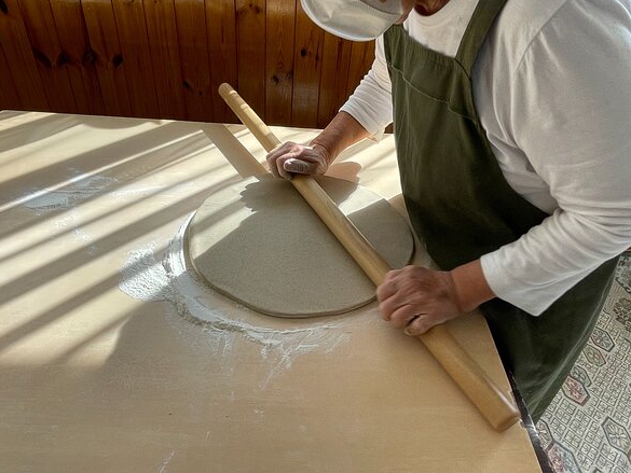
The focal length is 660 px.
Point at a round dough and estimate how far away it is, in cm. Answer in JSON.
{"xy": [291, 246], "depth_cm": 125.0}
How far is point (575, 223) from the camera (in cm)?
96.2
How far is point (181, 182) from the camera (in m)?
1.430
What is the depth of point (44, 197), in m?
1.337
